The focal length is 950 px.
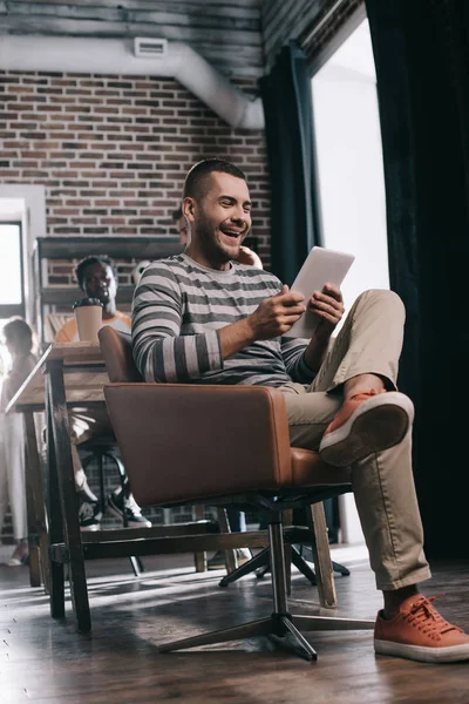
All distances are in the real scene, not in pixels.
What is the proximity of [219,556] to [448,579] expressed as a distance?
56.4 inches

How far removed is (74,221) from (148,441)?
14.5 ft

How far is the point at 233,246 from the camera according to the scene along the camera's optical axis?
2.40 metres

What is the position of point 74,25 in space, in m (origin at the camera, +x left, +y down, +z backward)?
(1.05, -2.15, -6.28)

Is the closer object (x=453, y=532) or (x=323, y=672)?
(x=323, y=672)

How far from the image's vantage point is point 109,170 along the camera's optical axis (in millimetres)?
6355

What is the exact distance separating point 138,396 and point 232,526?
2.61 meters

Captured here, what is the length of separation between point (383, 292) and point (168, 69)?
471 cm

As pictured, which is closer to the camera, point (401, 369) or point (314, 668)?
point (314, 668)

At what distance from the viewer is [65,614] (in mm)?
2977

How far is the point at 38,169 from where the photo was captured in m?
6.25

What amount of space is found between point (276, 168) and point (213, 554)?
269cm

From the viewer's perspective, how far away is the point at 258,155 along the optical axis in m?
6.61

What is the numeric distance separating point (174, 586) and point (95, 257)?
2.40 meters

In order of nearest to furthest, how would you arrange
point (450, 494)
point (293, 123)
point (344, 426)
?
point (344, 426) < point (450, 494) < point (293, 123)

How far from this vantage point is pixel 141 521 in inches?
181

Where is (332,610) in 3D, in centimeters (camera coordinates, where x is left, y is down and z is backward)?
(-28, 74, -274)

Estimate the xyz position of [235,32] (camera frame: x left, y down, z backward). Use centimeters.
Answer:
(0, -223, -666)

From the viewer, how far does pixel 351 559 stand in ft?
14.4

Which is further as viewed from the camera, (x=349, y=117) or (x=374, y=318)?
(x=349, y=117)

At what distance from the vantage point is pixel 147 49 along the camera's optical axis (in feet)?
20.4

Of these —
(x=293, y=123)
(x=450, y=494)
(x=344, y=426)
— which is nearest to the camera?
(x=344, y=426)

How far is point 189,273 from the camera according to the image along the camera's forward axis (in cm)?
238
